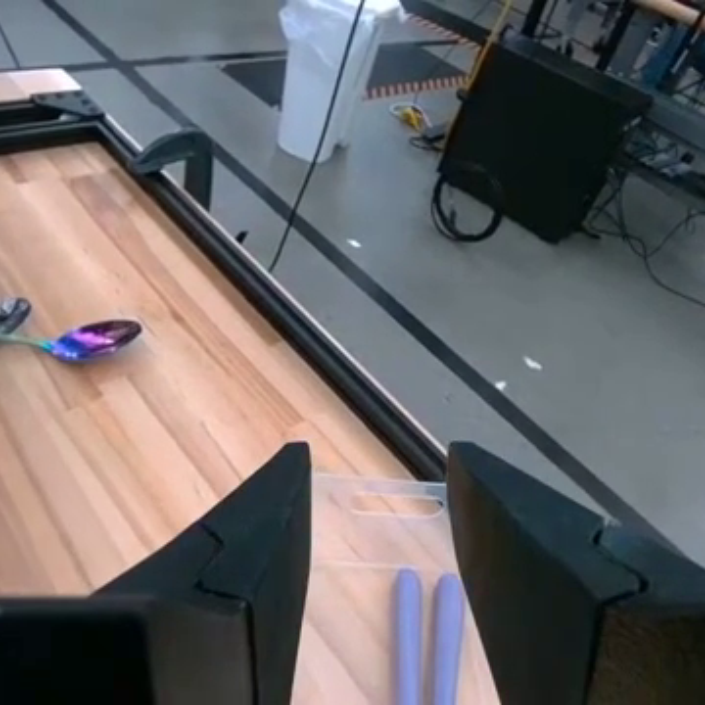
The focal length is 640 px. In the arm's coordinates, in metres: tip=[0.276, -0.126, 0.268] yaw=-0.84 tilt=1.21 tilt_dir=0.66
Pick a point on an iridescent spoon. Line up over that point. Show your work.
Iridescent spoon: pixel (100, 339)
Where the gripper would land: below the image
Gap right in the image ≈ -0.138 m
Gap up in the image ≈ 0.291 m
Image right, in the arm's axes = (cos(yaw), sin(yaw)) = (cos(-0.84), sin(-0.84)) = (0.667, -0.745)
Image up, in the arm's axes = (-sin(yaw), cos(yaw)) = (0.745, 0.667)
Move = gap right × image right + gap up × image up = -0.138 × (0.667, -0.745) + 0.291 × (0.745, 0.667) = (0.125, 0.297) m
Target = tip + move = (0.276, -0.126) + (0.125, 0.297) = (0.401, 0.171) m
Length of the move = √(0.125² + 0.297²) = 0.322 m
Lined up to begin with (within 0.02 m)? 0.322 ≥ 0.02, so no
